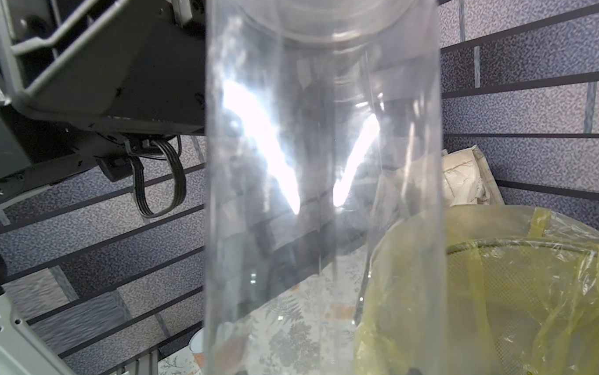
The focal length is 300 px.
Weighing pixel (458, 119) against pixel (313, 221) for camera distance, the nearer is pixel (313, 221).
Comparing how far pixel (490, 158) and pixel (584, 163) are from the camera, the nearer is pixel (584, 163).
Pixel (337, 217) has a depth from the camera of 59 mm.
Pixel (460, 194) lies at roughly 557 mm from the camera.
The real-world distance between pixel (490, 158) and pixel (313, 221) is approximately 687 mm.
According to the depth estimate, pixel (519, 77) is 521 mm from the camera.
